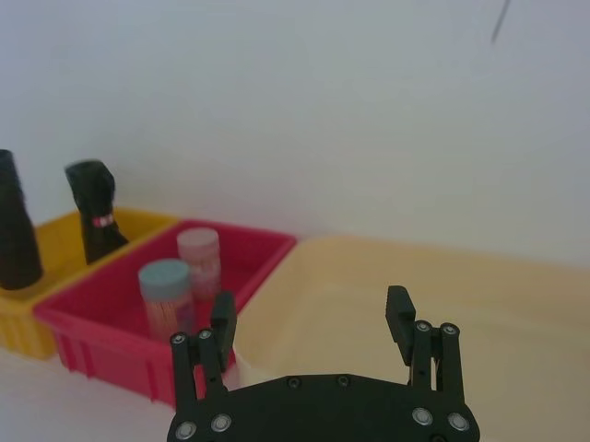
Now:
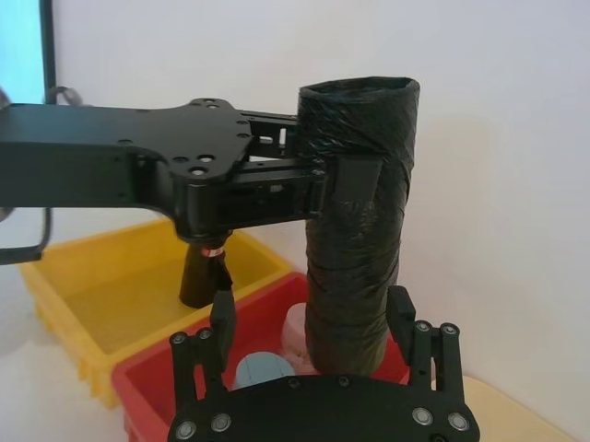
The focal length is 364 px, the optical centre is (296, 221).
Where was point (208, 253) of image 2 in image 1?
[99, 223]
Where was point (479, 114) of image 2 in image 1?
[256, 41]
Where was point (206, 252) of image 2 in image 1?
[96, 223]
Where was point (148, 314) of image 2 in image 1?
hidden
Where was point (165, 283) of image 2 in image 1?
[73, 273]
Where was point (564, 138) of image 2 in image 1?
[307, 38]
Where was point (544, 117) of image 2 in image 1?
[291, 28]
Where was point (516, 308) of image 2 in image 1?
[335, 169]
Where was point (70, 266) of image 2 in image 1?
out of view
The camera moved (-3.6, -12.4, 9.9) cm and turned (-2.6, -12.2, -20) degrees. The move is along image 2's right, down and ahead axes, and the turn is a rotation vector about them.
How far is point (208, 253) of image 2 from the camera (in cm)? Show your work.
Match in image 1: (99, 223)
Lens distortion: small
Corrected for the turn = (99, 223) rotated by (2.6, 12.2, 20) degrees = (201, 158)
Disparity in y = 158 − 253 = -95 px
Pixels from centre = 158 − 221 = -63 px
Depth = (focal length × move down − pixels from centre × move ahead) / disparity = (364 × (-12.4) − (-63) × 9.9) / (-95) = (-4513.6 − (-623.7)) / (-95) = -3889.9 / (-95) = 40.9 cm
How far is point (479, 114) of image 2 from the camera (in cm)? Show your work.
Match in image 1: (256, 41)
Lens distortion: small
Corrected for the turn = (256, 41) rotated by (2.6, 12.2, 20) degrees = (402, 28)
Disparity in y = 28 − 114 = -86 px
Pixels from centre = 28 − 221 = -193 px
Depth = (focal length × move down − pixels from centre × move ahead) / disparity = (364 × (-12.4) − (-193) × 9.9) / (-86) = (-4513.6 − (-1910.7)) / (-86) = -2602.9 / (-86) = 30.3 cm
